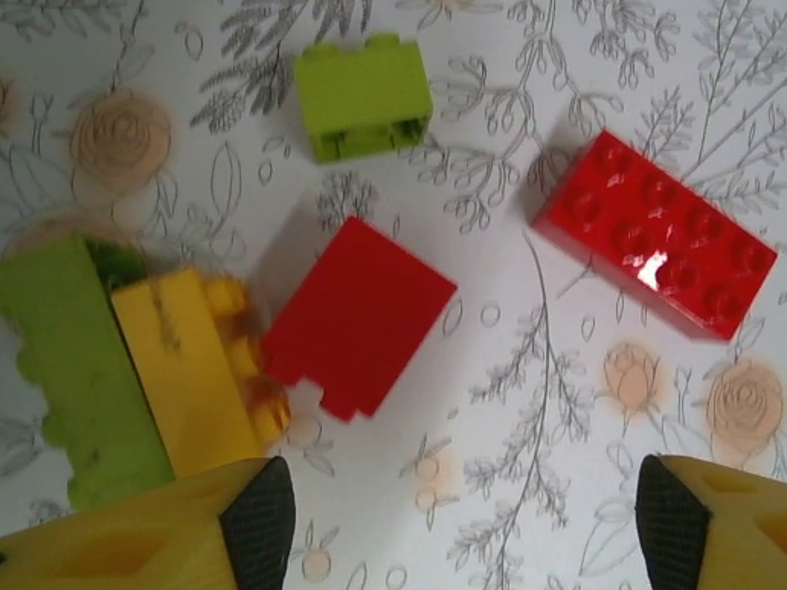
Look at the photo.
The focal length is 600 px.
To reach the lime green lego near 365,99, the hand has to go left.
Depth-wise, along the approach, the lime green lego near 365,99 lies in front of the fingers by 8 centimeters.
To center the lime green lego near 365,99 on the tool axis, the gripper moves 2 centimeters to the left and 5 centimeters up.
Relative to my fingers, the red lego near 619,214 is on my right.
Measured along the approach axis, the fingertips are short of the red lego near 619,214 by 9 centimeters.
